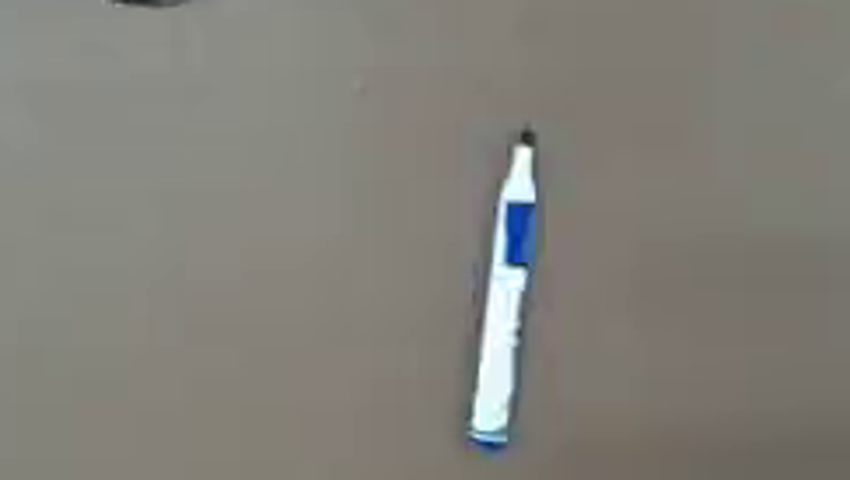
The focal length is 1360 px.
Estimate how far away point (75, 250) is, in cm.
59.6
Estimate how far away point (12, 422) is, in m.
0.605
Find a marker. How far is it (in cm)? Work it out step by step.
Position in the image: (505, 299)
Edge pixels: (486, 446), (529, 130)
Apparent size = √((529 - 486)² + (446 - 130)²) = 319 px
True size ≈ 13.7 cm
Distance = focal length × true size / apparent size = 1360 × 13.7 / 319 = 58.4 cm
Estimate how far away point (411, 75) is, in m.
0.582
